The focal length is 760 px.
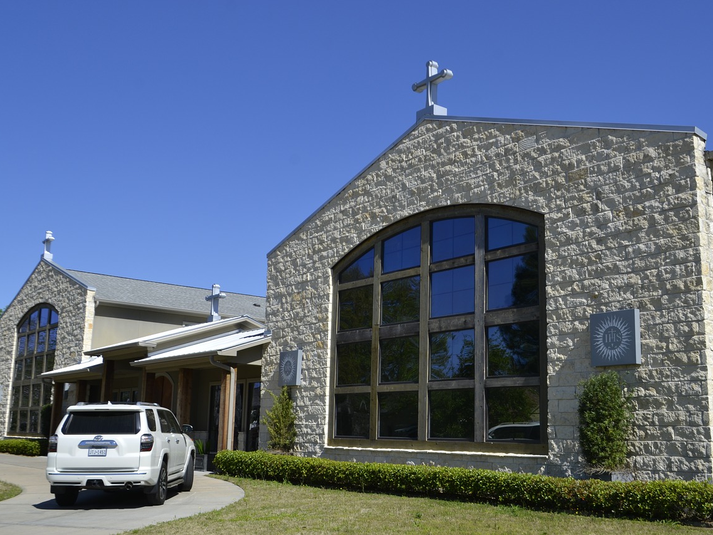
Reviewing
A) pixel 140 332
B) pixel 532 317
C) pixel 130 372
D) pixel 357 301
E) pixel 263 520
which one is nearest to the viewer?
pixel 263 520

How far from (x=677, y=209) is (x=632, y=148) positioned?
1487mm

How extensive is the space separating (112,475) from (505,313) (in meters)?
7.68

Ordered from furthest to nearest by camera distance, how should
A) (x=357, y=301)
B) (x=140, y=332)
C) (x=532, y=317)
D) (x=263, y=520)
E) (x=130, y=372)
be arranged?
1. (x=140, y=332)
2. (x=130, y=372)
3. (x=357, y=301)
4. (x=532, y=317)
5. (x=263, y=520)

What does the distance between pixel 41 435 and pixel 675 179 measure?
1110 inches

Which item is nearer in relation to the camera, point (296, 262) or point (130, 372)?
point (296, 262)

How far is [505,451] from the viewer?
14230mm

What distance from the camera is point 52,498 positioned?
47.1 feet

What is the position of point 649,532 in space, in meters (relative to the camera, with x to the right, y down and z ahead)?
(3.79, 3.43, 9.79)

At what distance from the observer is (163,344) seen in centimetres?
2445

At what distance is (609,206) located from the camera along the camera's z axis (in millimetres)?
13196

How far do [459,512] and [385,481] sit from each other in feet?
10.4

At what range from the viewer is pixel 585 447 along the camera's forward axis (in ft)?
40.5

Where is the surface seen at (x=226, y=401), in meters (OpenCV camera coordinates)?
(-3.46, 3.55, 20.28)

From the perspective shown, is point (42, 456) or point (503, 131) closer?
point (503, 131)

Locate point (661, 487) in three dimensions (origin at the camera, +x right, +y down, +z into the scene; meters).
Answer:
(4.37, 3.14, 10.82)

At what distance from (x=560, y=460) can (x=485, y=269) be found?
13.4 ft

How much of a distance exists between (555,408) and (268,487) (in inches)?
249

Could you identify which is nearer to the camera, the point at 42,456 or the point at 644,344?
the point at 644,344

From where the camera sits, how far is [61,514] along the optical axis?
40.3 feet

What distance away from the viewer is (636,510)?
10.9m

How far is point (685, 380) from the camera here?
38.1 feet

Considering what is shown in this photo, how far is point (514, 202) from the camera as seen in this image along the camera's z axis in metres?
14.8
